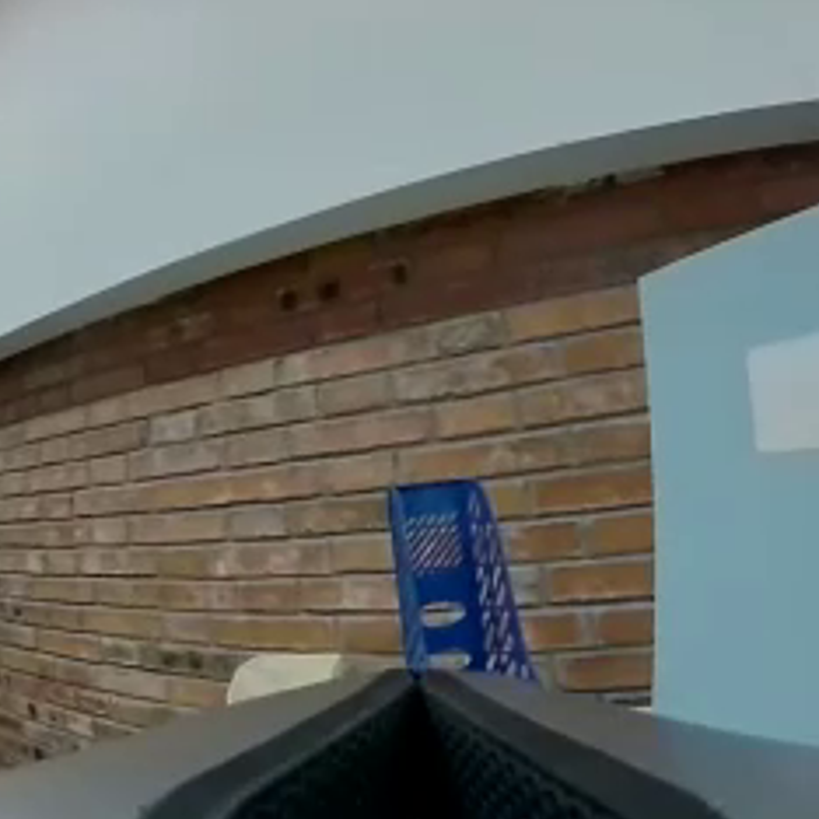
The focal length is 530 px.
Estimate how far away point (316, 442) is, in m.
0.785
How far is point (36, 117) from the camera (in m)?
0.945
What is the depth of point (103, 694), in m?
0.897
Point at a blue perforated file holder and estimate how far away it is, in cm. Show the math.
Location: (453, 589)
Opposite edges: (400, 590), (508, 577)
Span in the image = sqrt((508 - 400)^2 + (590 - 577)^2) = 109 px
True span: about 10.9 cm
Distance = focal length * true span / span in the image = 530 * 10.9 / 109 = 53.0 cm
